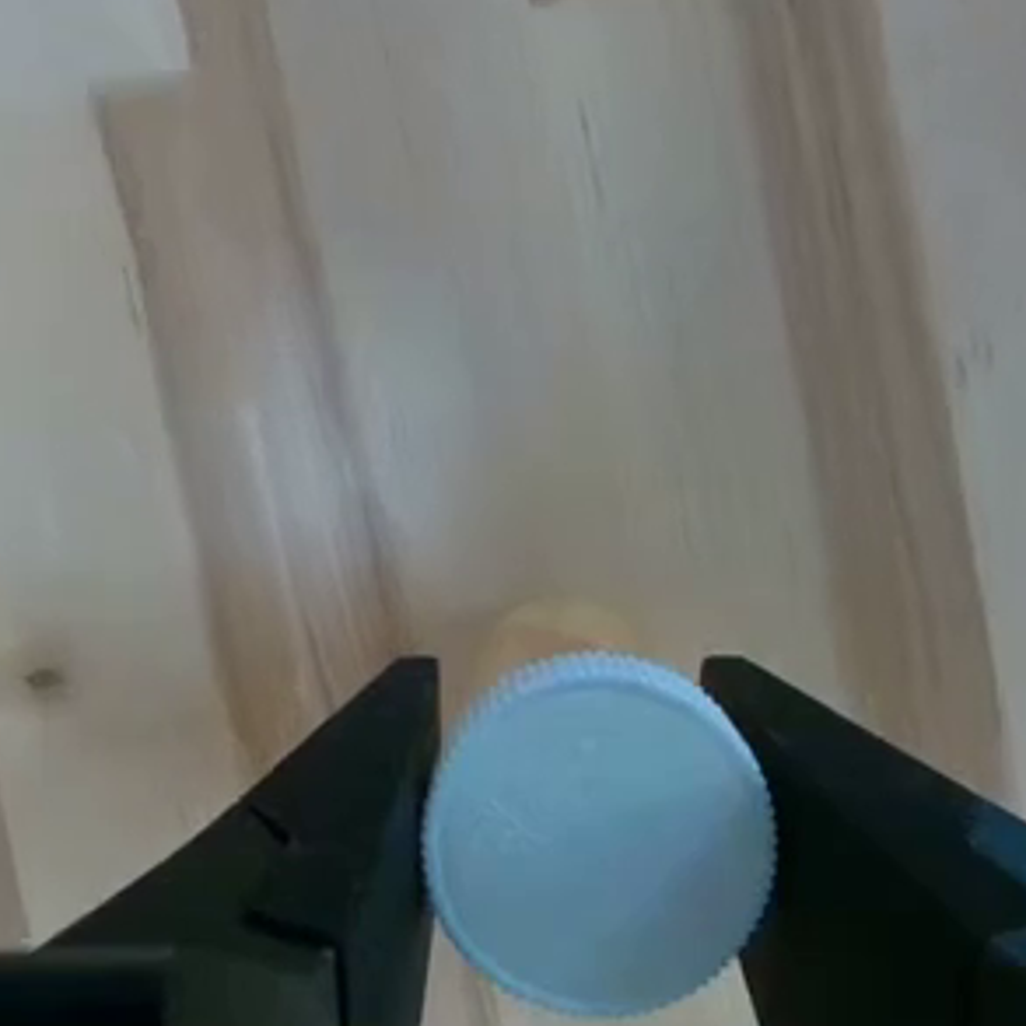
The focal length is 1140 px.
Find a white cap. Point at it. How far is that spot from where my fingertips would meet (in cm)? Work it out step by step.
Where the fingertips would meet: pixel (602, 715), depth ~ 10.9 cm
White cap: pixel (604, 831), depth ~ 8.1 cm
Ahead = object depth - fingertip depth = 8.1 - 10.9 = -2.8 cm
Right of the fingertips ~ -0.3 cm
Down from the fingertips ~ 0.4 cm
Distance = sqrt(ahead**2 + right**2 + down**2) = sqrt((-2.8)**2 + (-0.3)**2 + 0.4**2) = 2.8 cm
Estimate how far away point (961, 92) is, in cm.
14.5
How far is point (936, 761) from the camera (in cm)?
14.7
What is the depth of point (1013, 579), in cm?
14.6
